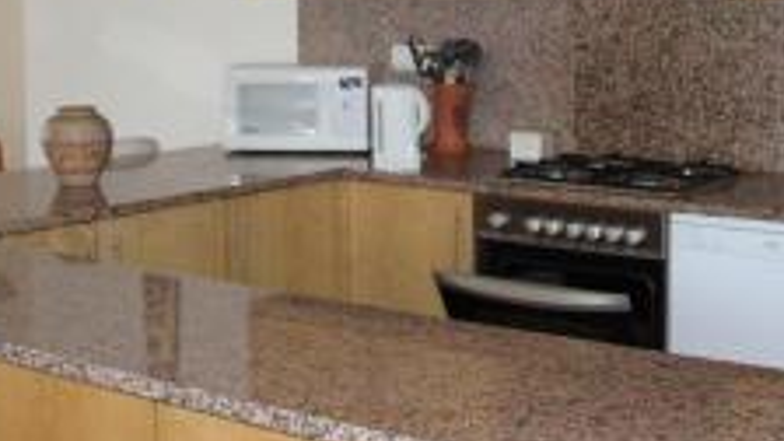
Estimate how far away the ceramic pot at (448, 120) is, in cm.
473.0
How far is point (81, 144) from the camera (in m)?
3.797
